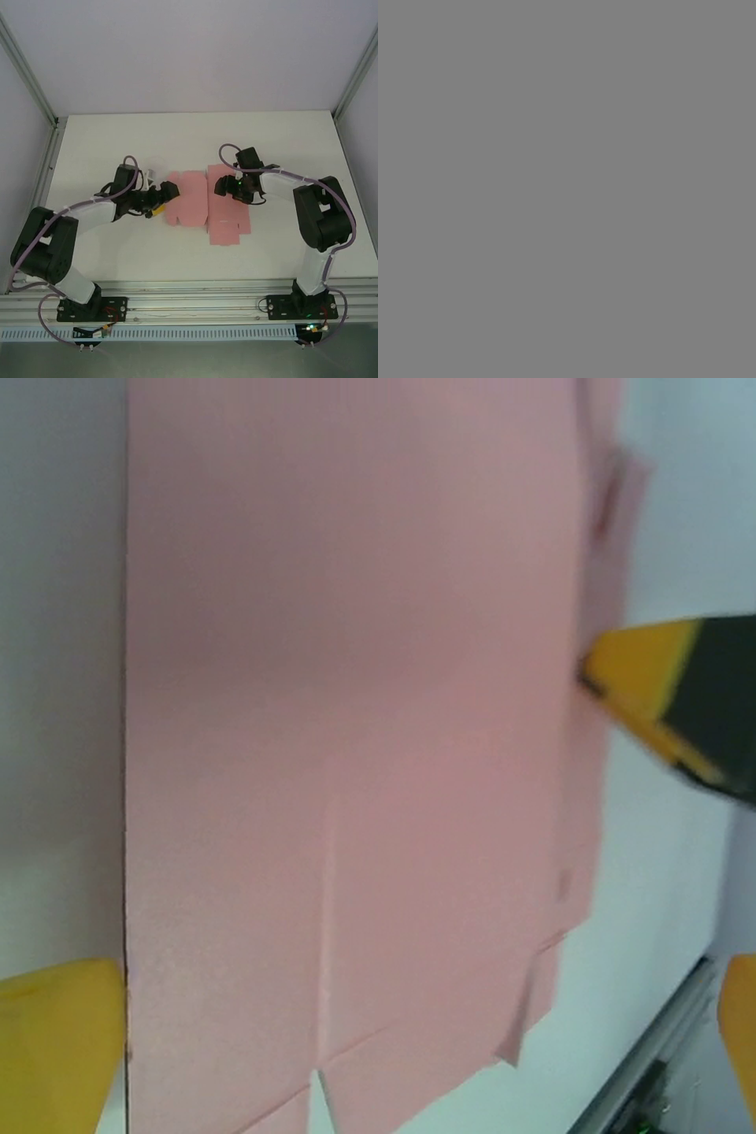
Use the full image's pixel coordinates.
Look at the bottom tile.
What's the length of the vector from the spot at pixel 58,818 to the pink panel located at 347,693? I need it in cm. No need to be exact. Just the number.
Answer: 8
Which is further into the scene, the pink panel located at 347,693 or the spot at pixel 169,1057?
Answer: pink panel located at 347,693
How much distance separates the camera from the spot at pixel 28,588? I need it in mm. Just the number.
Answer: 112
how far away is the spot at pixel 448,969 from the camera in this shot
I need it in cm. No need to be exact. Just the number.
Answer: 23
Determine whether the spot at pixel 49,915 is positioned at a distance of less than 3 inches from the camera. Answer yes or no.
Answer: no
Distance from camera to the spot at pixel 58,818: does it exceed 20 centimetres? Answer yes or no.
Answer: no
